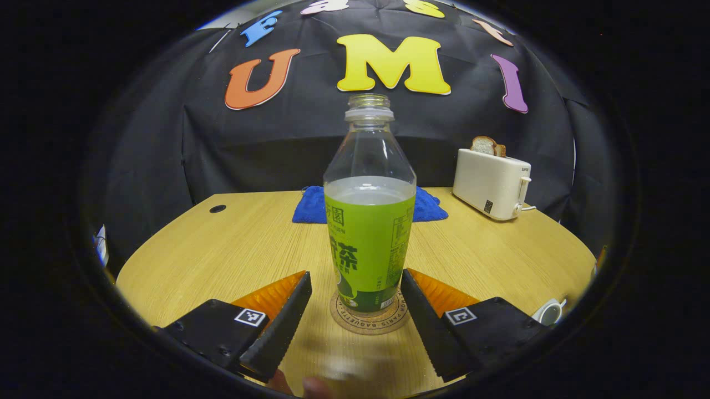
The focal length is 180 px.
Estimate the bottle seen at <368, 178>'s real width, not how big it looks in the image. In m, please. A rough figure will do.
0.05
